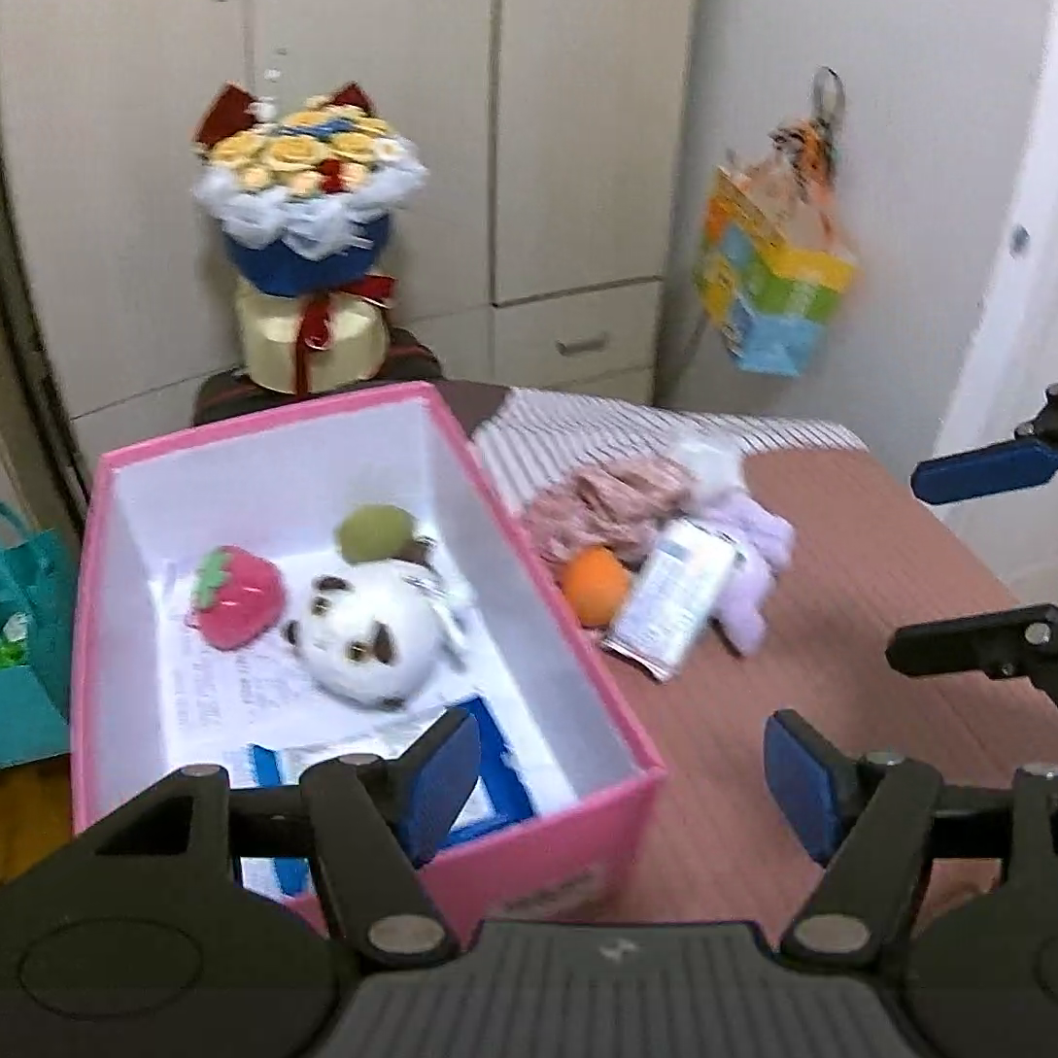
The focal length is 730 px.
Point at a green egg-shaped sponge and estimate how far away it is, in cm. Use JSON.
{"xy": [376, 531], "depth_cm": 42.1}
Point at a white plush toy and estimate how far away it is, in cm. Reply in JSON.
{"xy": [371, 636], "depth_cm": 31.9}
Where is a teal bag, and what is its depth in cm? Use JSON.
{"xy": [10, 694], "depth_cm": 66.4}
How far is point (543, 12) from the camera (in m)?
0.824
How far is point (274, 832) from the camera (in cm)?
8.4
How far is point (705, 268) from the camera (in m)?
1.012
